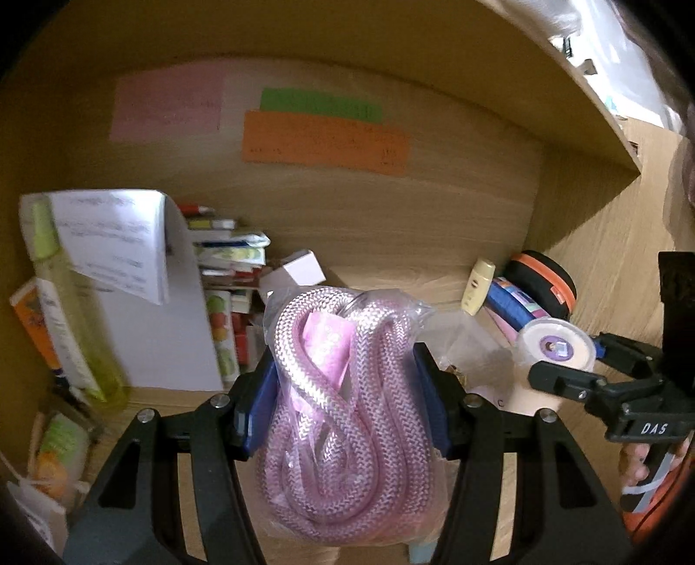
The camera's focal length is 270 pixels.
<question>What's the camera's distance to the surface at x=213, y=197, in centimeters? No need to be exact.</question>
<answer>Approximately 27 centimeters.</answer>
<question>What is the depth value of the surface at x=180, y=423, in centimeters? No need to be exact.</question>
<answer>Approximately 7 centimeters.</answer>
<question>How far are the surface at x=200, y=126 and the surface at x=384, y=158 from each other, in centimeters? No need to be exact.</question>
<answer>Approximately 23 centimeters.</answer>
<question>Let me know how far beyond the surface at x=405, y=84 the surface at x=449, y=341 sits along the viewing direction. In centimeters, please. No need to be exact.</question>
<answer>Approximately 10 centimeters.</answer>
<question>Which of the surface at x=384, y=158 and the surface at x=200, y=126 is at the greater distance from the camera?</question>
<answer>The surface at x=384, y=158.</answer>
<question>What's the camera's distance to the surface at x=201, y=350, in centimeters? No need to be exact.</question>
<answer>Approximately 22 centimeters.</answer>
